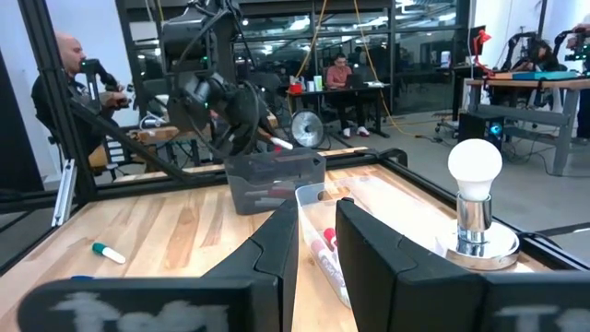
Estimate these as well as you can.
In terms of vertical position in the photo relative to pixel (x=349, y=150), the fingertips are further down.
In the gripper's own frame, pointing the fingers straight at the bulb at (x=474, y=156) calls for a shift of 0.21 metres to the right and 0.06 metres down.
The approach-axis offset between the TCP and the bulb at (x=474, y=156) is 0.24 metres.
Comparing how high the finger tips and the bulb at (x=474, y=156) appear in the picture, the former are lower.
